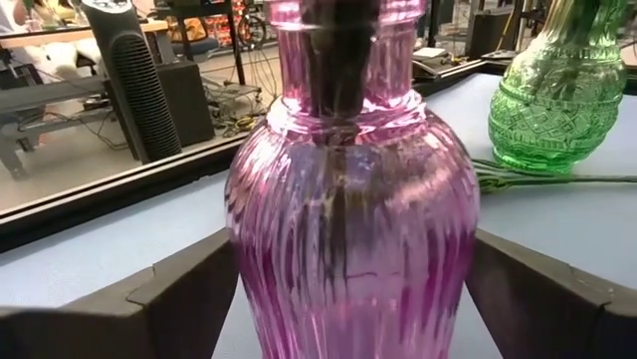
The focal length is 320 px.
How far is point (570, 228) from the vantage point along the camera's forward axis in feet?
0.60

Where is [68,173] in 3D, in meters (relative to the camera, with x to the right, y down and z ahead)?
(-1.746, -0.066, 2.200)

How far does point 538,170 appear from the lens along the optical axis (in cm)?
23.0

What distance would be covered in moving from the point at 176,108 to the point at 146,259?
2.37 meters

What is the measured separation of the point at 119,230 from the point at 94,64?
3.40 metres

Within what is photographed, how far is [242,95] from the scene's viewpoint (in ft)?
10.65

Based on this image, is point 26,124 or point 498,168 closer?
point 498,168

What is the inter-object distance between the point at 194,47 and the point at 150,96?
262.7cm

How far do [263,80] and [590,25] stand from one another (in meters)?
3.73

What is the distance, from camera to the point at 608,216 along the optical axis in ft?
0.62

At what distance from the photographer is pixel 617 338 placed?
0.06 metres

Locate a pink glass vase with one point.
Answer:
(354,229)

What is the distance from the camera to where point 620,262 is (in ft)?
0.53

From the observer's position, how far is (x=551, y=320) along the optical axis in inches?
2.68

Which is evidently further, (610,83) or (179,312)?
(610,83)

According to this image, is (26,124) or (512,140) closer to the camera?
(512,140)

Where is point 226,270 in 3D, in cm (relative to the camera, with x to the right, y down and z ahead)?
(-2.7, 2.5, 9.1)

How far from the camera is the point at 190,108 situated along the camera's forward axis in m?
2.35
